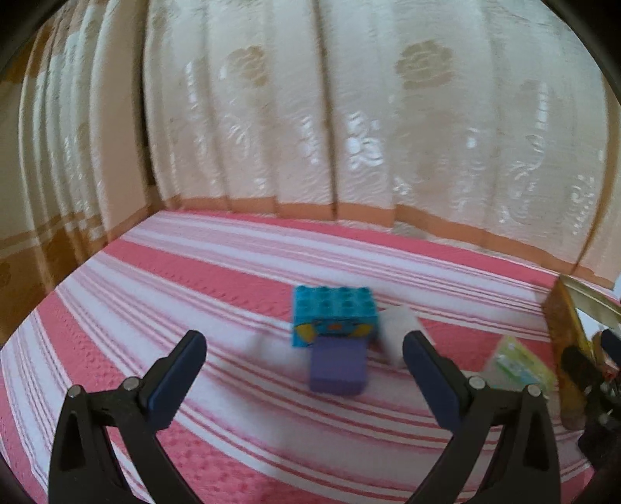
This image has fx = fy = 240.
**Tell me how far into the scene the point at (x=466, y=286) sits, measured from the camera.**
roughly 9.5 inches

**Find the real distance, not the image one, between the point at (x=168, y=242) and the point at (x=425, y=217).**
roughly 16.0 inches

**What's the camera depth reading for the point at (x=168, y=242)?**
roughly 13.2 inches

